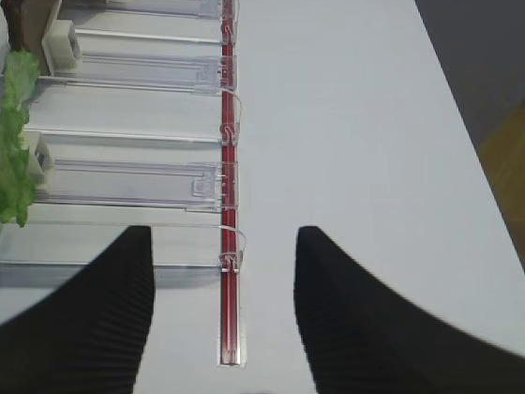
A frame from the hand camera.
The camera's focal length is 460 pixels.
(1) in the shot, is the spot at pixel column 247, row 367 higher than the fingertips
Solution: no
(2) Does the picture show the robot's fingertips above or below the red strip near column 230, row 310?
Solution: above
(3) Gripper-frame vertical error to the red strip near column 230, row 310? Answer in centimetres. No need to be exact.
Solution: down by 13
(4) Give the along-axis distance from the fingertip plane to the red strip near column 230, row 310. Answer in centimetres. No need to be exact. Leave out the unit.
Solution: 12
